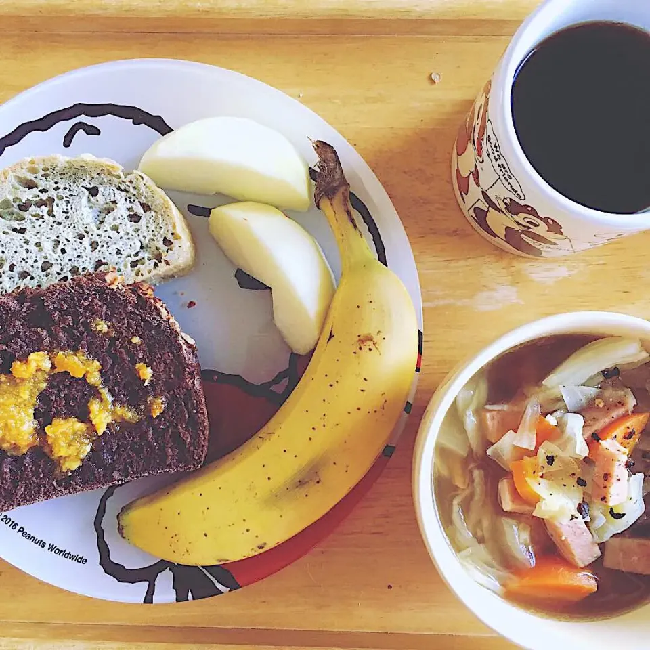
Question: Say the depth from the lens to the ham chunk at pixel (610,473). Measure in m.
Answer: 0.39 m.

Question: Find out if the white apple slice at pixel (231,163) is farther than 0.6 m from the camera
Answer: No.

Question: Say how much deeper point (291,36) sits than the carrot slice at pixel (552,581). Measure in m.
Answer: 0.06 m.

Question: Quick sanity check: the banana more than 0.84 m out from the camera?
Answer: No.

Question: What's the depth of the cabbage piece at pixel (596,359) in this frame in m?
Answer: 0.40 m.

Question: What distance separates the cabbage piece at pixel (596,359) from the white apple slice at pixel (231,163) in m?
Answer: 0.16 m.

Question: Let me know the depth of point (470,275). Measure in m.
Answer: 0.45 m.

